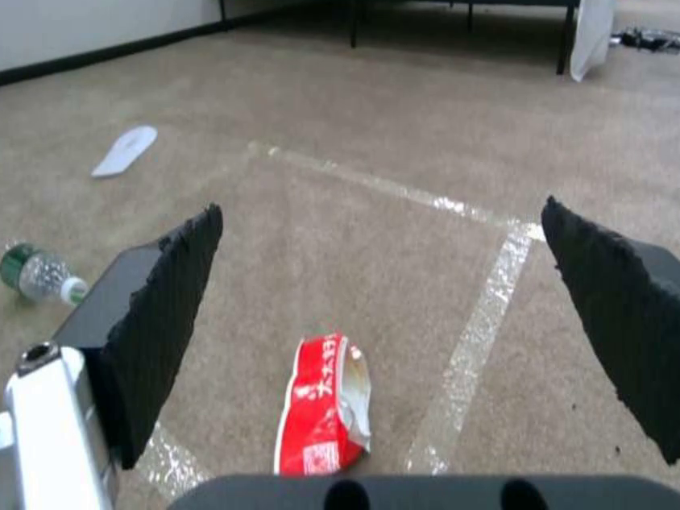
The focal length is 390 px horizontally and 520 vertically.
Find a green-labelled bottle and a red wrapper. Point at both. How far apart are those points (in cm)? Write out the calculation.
Green-labelled bottle: at (38, 273), depth ≈ 62.6 cm
Red wrapper: at (324, 406), depth ≈ 44.3 cm
Offset in the image plane ≈ 48.1 cm
Depth offset = 62.6 - 44.3 = 18.3 cm
Total distance = √(offset in the image plane² + depth offset²) = √(48.1² + 18.3²) = 51.5 cm
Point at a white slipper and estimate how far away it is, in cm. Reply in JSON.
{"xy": [125, 149], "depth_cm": 110.6}
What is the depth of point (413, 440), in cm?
44.1
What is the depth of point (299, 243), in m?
0.739
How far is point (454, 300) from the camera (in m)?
0.606
